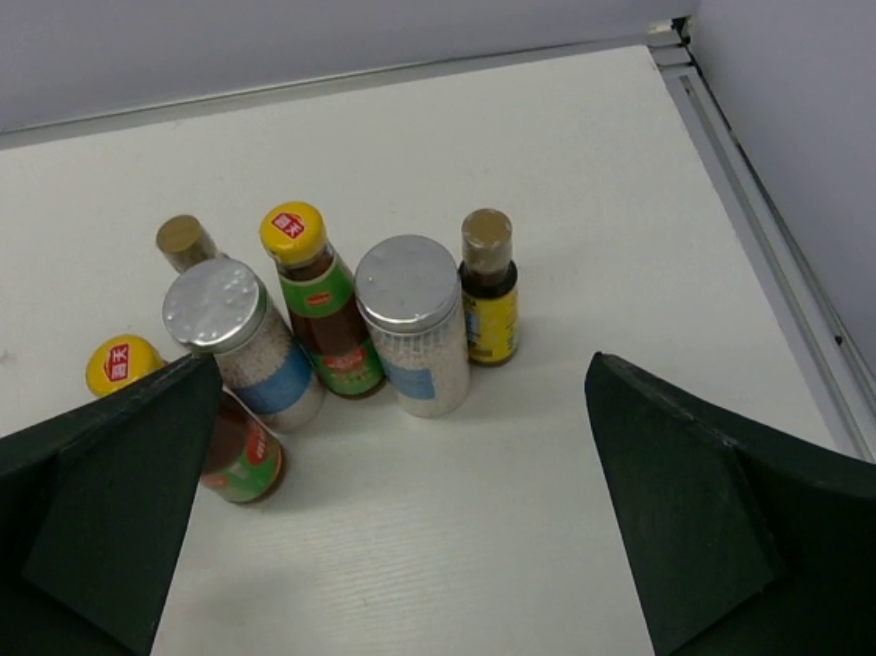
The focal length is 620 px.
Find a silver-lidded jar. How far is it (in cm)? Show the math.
Position in the image: (409, 293)
Opposite edges: (370, 331), (463, 321)
Apparent size = √((463 - 370)² + (331 - 321)²) = 94 px
True size ≈ 5.3 cm
Distance from the camera = focal length × true size / apparent size = 620 × 5.3 / 94 = 35.0 cm
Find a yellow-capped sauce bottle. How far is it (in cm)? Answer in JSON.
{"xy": [245, 457], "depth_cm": 37.1}
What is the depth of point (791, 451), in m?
0.083
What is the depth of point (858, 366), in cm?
45.4
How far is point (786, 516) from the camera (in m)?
0.069
